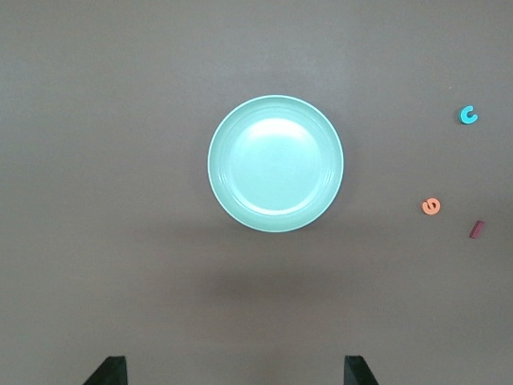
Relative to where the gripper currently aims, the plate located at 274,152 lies 3.1 cm right and 13.7 cm up.
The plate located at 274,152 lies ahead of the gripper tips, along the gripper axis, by 39.9 cm.
